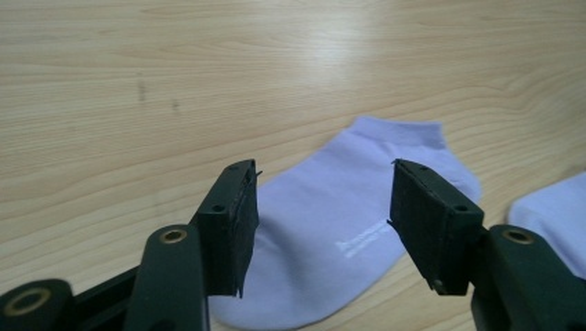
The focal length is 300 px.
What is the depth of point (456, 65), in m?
0.286
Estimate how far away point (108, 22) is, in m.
0.242
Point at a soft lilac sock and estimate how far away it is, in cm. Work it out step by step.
Location: (328, 246)
Edges: (290, 169), (372, 283)
Size in the image = sqrt((372 - 290)^2 + (283 - 169)^2) = 140 px
Real size ≈ 8.0 cm
Distance = focal length * real size / size in the image = 300 * 8.0 / 140 = 17.1 cm
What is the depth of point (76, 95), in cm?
19.8
